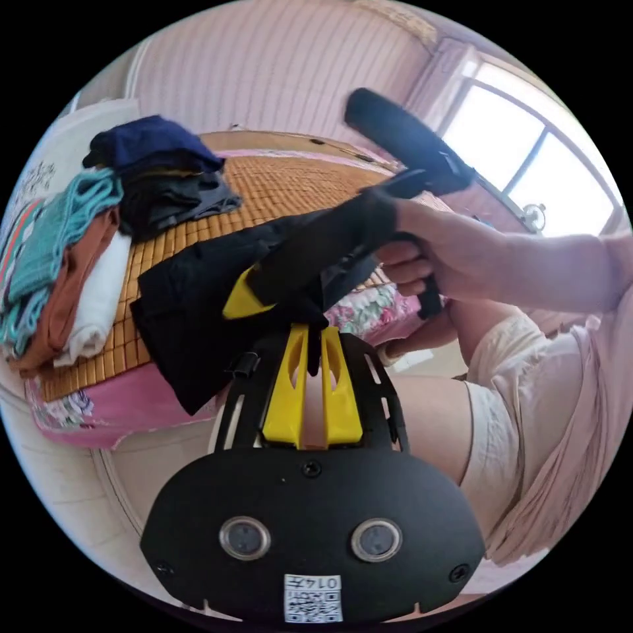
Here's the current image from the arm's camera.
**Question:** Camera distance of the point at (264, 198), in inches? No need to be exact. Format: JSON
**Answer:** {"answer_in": 17}

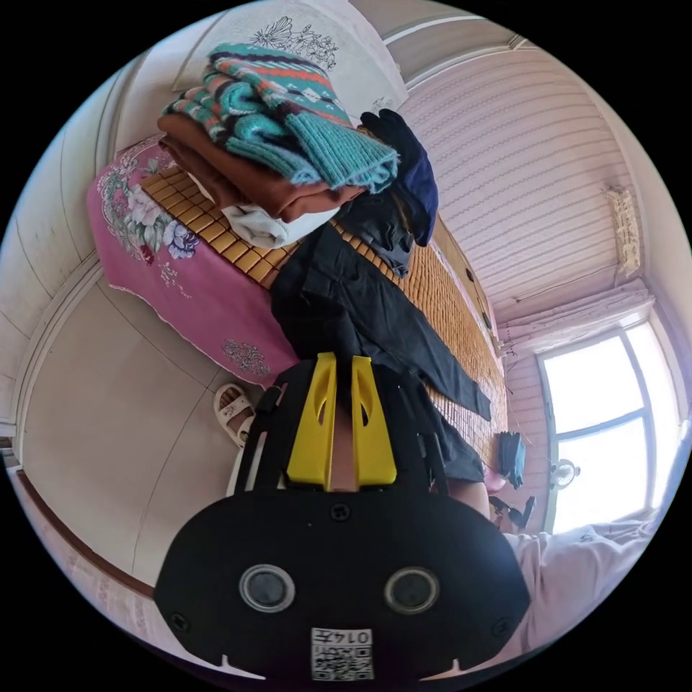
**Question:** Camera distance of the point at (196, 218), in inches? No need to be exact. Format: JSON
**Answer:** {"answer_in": 9}

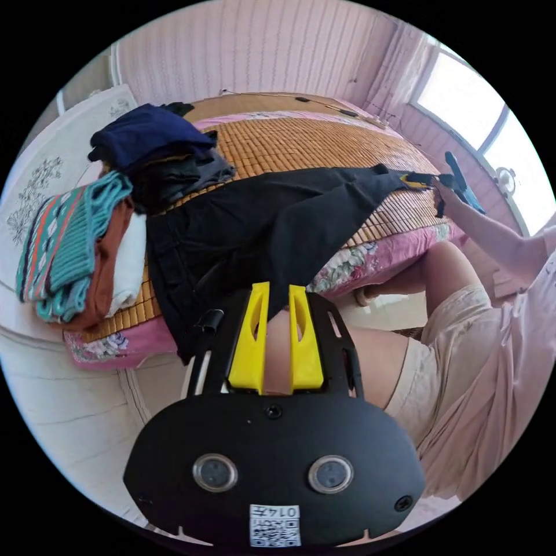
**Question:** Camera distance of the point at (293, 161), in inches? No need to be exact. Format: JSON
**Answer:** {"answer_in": 18}

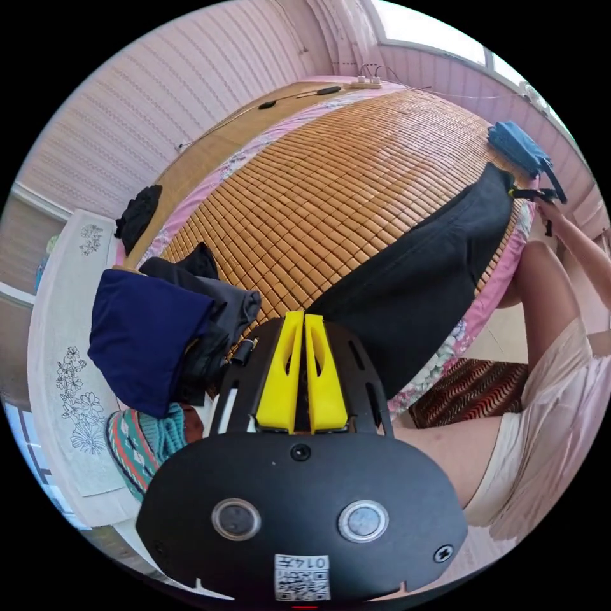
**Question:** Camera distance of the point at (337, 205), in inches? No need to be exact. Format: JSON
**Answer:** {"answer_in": 16}

